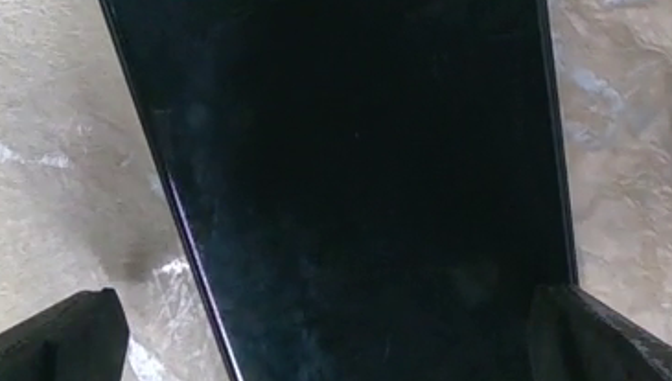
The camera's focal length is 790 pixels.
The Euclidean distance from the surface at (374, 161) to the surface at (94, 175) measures 0.052 m.
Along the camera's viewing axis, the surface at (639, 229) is 0.158 m out.
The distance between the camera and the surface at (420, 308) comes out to 0.156 m.
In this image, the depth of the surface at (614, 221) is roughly 0.157 m.
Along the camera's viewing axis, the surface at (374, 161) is 0.143 m out.
